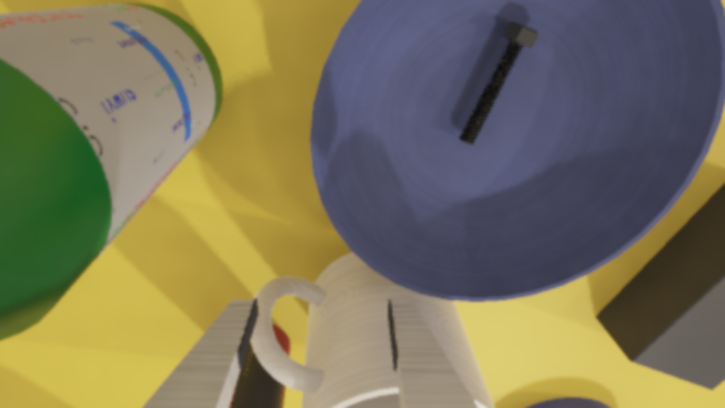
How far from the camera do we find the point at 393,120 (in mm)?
194

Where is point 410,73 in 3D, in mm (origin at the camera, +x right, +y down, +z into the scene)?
(21, -59, 185)

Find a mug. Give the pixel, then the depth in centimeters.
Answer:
[358, 372], 16.2 centimeters

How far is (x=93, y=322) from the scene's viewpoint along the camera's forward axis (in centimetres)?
24.8

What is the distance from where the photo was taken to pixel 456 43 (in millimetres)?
180

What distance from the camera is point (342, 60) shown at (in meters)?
0.153

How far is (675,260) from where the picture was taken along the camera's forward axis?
9.27 inches

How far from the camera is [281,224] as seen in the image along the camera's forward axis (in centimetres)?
22.3

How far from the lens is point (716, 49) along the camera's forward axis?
0.156m

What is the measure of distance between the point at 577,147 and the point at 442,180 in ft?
0.221

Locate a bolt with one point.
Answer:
(497, 79)

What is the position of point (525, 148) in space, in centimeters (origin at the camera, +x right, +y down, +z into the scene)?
(8.1, -2.8, 20.6)

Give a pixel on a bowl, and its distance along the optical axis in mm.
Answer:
(557, 117), 199 mm

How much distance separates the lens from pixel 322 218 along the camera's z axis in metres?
0.223

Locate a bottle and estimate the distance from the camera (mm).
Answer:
(2, 167), 66 mm
